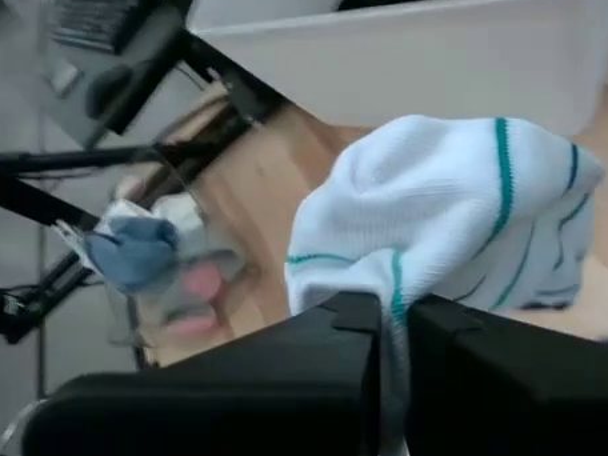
The spot at pixel (446,111) sits 42 cm from the camera.
Depth-wise, of the spot at pixel (42,146) and the spot at pixel (596,283), the nearer is the spot at pixel (596,283).
The camera is separated from the spot at pixel (72,206) by 69 cm.
